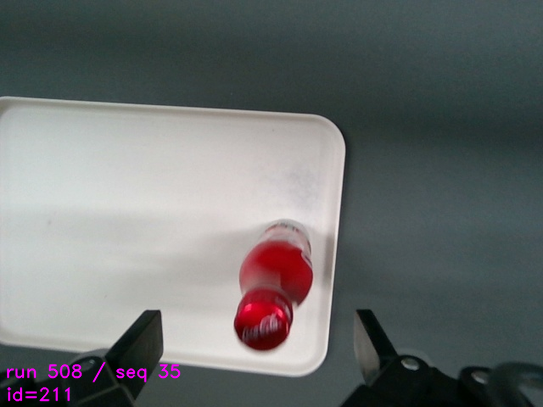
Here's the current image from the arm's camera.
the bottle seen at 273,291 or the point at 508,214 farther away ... The point at 508,214.
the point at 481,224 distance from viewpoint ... 322 millimeters.
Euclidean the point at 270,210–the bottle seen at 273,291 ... 172 millimeters.
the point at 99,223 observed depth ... 344 millimeters.
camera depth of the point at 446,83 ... 312 millimeters.
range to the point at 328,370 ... 345 millimeters.
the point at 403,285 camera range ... 332 millimeters.
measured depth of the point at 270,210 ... 331 millimeters.
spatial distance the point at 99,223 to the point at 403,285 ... 324 millimeters.
